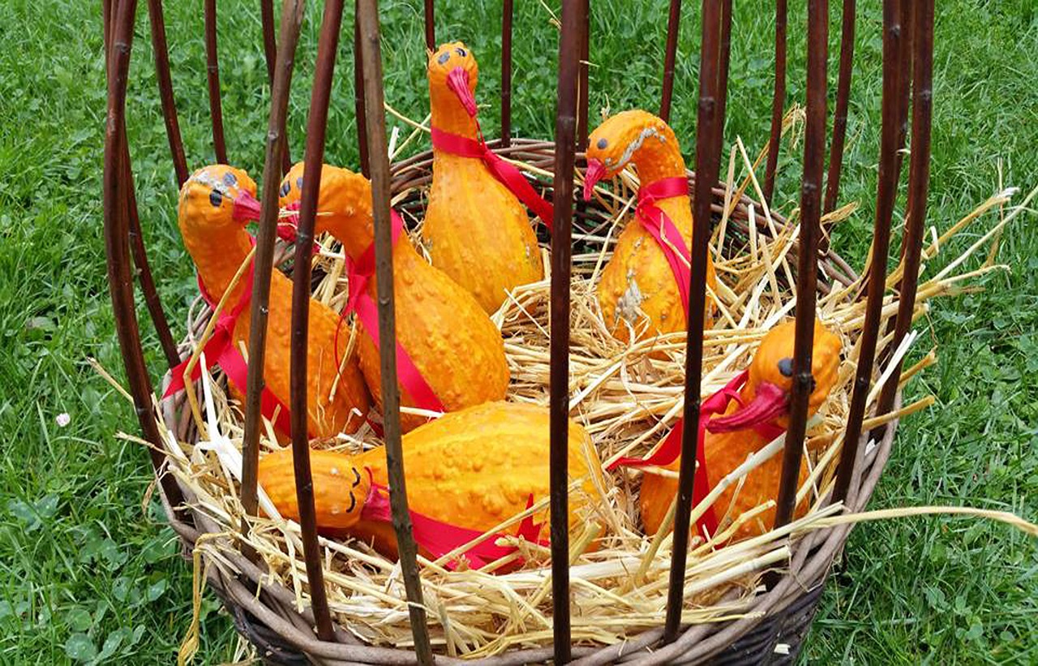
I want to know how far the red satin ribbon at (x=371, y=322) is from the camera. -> 118.7 cm
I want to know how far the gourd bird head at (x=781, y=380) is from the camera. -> 103.6 cm
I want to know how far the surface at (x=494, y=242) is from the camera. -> 131.9 cm
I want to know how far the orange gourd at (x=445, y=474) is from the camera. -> 110.0 cm
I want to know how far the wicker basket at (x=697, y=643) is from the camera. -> 100.2 cm
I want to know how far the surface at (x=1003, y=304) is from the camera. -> 155.9 cm
